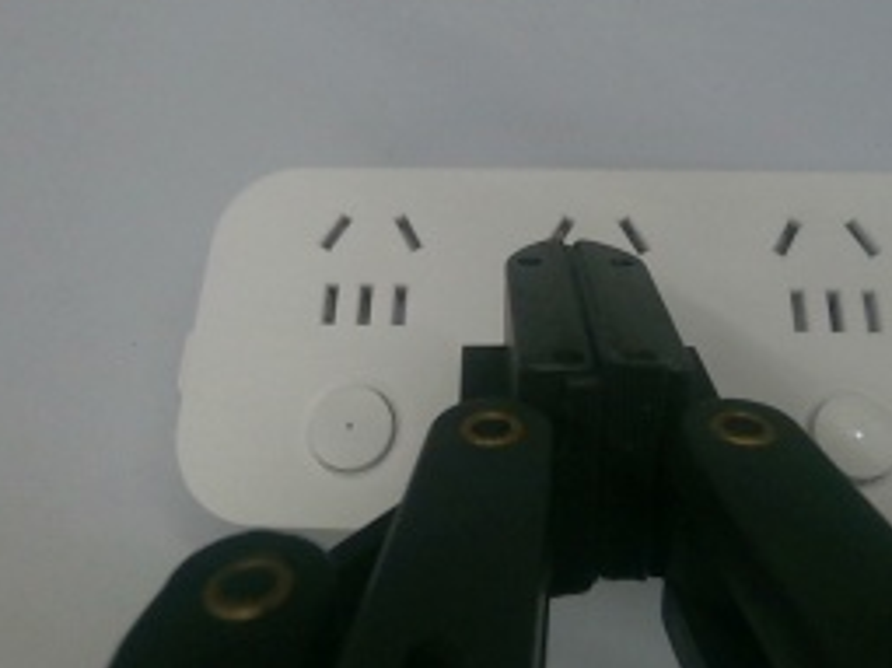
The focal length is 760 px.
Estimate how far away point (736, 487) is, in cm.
6.3
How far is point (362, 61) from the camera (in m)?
0.197
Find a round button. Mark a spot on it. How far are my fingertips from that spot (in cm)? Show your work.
Where the fingertips would meet: pixel (545, 299), depth ≈ 11.2 cm
Round button: pixel (348, 435), depth ≈ 12.8 cm
Ahead = object depth − fingertip depth = 12.8 − 11.2 = 1.6 cm
Right of the fingertips ≈ -3.2 cm
Down from the fingertips ≈ 2.4 cm
Straight-line distance = √(ahead² + right² + down²) = √(1.6² + (-3.2)² + 2.4²) = 4.3 cm
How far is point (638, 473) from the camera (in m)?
0.076
